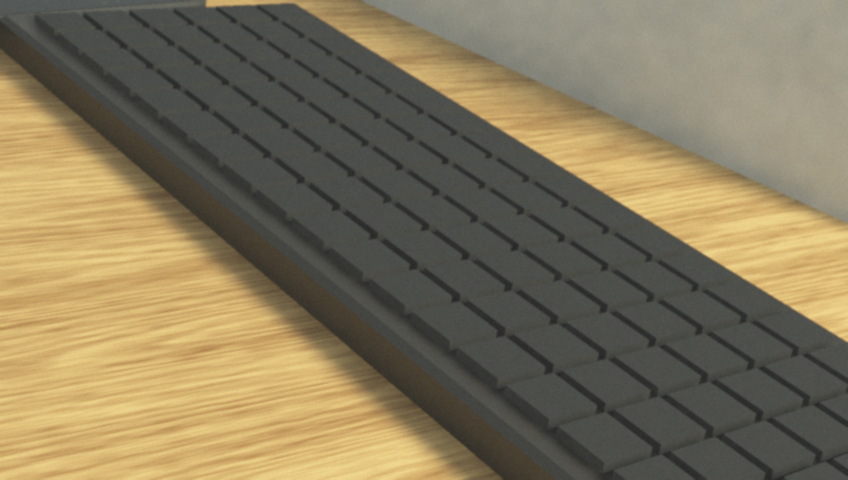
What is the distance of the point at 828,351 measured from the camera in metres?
0.410

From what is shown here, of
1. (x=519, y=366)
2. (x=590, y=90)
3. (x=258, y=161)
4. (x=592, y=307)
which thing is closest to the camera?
(x=519, y=366)

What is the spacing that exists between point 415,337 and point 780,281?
16.2 cm

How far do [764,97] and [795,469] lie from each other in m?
0.234

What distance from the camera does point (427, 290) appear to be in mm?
399

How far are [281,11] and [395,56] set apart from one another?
0.183 feet

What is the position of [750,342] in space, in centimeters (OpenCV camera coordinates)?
(8.9, 2.8, 40.7)

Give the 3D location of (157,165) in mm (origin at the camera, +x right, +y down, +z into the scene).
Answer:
(-83, -23, 463)

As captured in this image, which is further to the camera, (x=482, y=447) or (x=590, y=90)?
(x=590, y=90)

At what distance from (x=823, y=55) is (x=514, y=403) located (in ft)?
0.796

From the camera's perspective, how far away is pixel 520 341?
38.4cm

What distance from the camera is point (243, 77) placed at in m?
0.519

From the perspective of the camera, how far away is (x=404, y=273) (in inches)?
15.96

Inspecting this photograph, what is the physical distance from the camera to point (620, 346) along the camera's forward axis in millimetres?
390

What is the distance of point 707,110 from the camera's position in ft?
1.893

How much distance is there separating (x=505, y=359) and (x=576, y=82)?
264mm

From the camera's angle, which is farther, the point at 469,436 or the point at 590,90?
the point at 590,90

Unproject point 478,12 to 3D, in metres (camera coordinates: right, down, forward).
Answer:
(0.024, -0.098, 0.643)

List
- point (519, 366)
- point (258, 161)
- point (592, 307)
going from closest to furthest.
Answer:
point (519, 366), point (592, 307), point (258, 161)

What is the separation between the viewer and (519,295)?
411mm

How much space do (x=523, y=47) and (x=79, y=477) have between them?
0.353m

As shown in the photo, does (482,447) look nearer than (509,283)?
Yes

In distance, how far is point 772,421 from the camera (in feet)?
1.219
